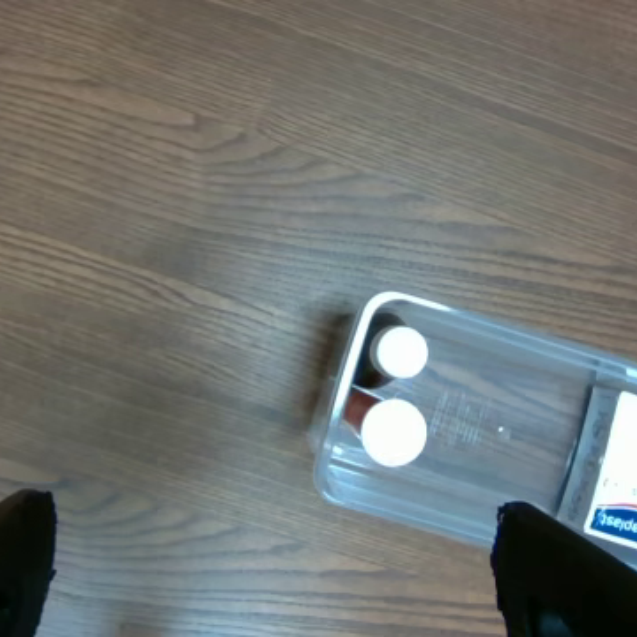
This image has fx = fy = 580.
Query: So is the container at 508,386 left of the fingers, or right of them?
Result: Easy: right.
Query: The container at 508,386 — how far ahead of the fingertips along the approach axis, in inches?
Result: Still 12.3 in.
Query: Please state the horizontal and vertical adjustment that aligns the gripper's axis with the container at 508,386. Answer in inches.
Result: Move 7.2 in right and 6.8 in down.
